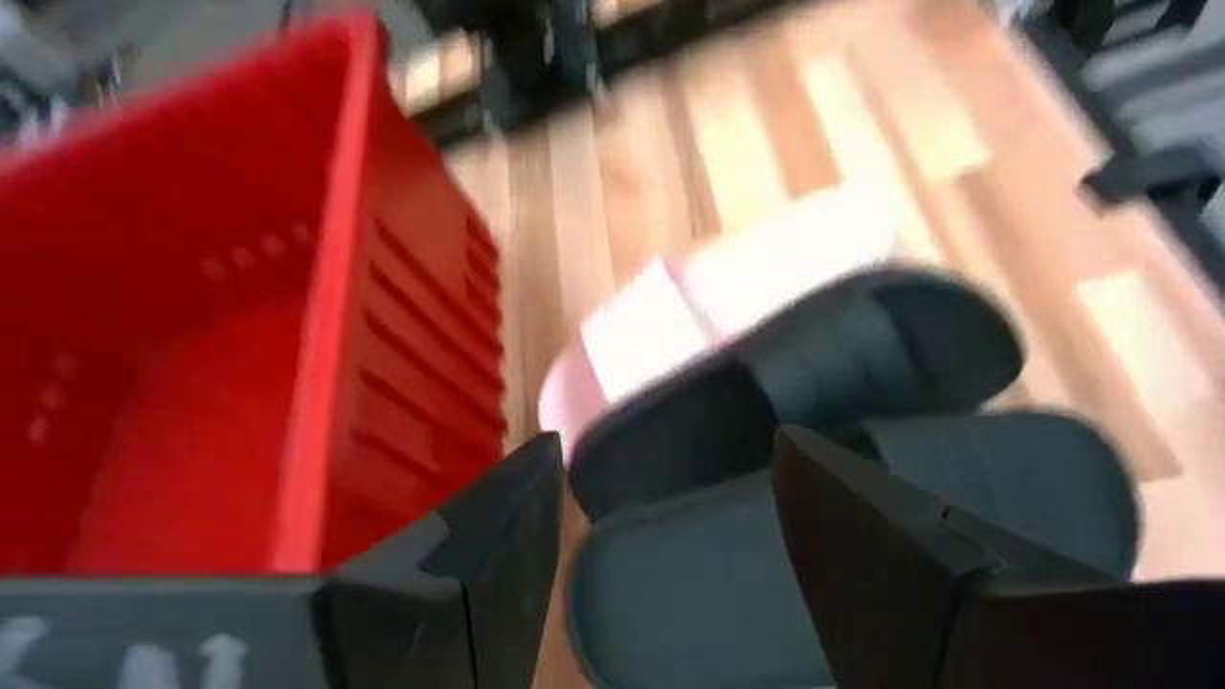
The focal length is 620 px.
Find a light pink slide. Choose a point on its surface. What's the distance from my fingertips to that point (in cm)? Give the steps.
Where the fingertips would meet: at (674, 459), depth ~ 11.0 cm
Light pink slide: at (691, 316), depth ~ 35.3 cm
Ahead = object depth - fingertip depth = 35.3 - 11.0 = 24.3 cm
Right of the fingertips ~ 3.2 cm
Down from the fingertips ~ -3.8 cm
Straight-line distance = sqrt(ahead**2 + right**2 + down**2) = sqrt(24.3**2 + 3.2**2 + (-3.8)**2) = 24.8 cm
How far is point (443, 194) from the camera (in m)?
0.427
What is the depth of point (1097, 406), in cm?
31.2
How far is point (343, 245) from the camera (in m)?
0.277
